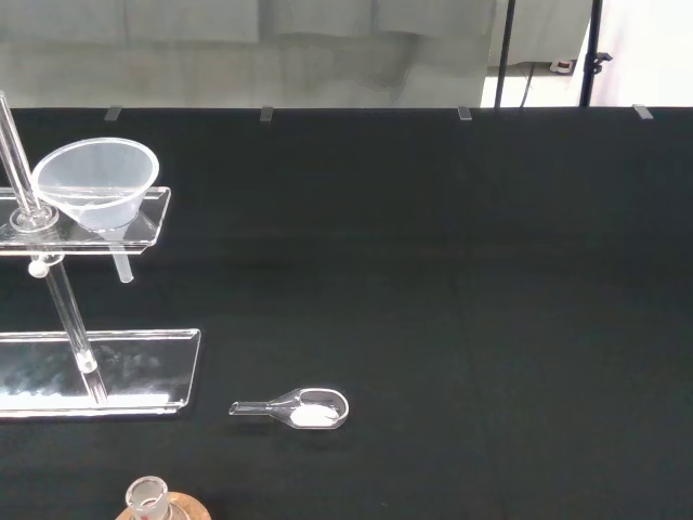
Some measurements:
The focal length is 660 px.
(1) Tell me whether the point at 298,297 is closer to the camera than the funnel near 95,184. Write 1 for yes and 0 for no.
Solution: 0
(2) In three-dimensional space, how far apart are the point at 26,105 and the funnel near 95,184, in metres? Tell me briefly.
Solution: A string stretched from the point at 26,105 to the funnel near 95,184 would measure 0.780 m.
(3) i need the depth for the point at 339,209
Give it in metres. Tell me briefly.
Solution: The estimated depth of the point at 339,209 from the camera is 0.847 m.
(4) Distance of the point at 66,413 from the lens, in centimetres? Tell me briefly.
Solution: The range from the camera to the point at 66,413 is 59.8 cm.
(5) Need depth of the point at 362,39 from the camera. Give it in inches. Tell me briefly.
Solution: The camera is separated from the point at 362,39 by 44.6 in.
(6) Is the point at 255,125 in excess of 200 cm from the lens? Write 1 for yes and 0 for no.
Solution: 0
